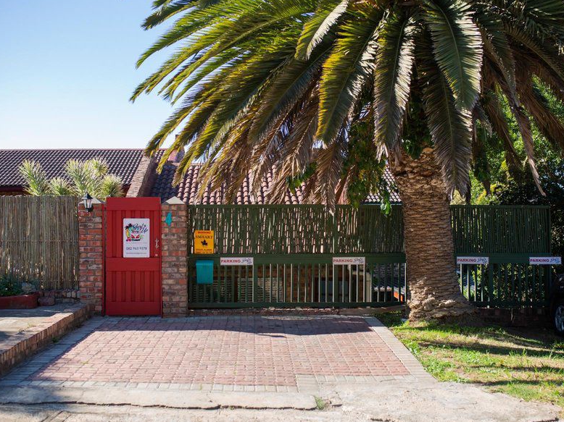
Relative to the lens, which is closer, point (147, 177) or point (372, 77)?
point (372, 77)

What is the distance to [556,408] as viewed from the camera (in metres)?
5.34

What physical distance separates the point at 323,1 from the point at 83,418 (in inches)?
235

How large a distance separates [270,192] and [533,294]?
225 inches

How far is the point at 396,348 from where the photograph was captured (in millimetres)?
7678

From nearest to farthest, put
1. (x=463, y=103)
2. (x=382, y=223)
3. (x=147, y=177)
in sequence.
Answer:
(x=463, y=103) < (x=382, y=223) < (x=147, y=177)

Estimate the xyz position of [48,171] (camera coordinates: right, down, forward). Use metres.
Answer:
(-11.75, -1.97, 26.90)

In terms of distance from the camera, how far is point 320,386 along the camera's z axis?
6.05 metres

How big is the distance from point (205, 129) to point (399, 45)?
3.11 meters

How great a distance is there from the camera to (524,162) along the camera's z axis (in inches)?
484

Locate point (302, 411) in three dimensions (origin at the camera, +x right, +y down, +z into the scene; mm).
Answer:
(206, 2004, 5322)

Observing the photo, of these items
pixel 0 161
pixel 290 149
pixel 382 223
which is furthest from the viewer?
pixel 0 161

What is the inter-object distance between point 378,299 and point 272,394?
17.2 ft

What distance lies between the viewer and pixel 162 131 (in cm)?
888

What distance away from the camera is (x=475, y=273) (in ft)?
35.3

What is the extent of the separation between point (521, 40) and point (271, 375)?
19.8 feet

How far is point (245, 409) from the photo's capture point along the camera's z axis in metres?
5.35

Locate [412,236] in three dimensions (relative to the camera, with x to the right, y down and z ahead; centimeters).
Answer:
(233, 45, 951)

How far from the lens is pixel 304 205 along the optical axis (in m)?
10.4

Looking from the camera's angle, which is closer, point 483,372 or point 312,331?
point 483,372

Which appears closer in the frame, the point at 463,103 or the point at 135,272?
the point at 463,103

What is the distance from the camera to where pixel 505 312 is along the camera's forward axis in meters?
10.6

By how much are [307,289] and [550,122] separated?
5.39m
